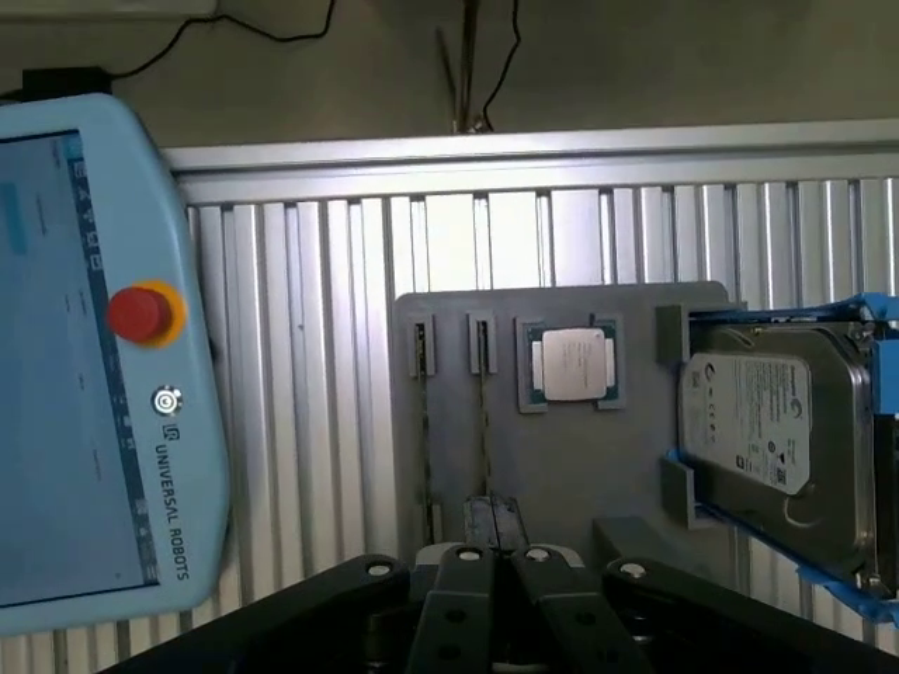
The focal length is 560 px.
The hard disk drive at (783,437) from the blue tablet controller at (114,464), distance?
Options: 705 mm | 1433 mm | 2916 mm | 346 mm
346 mm

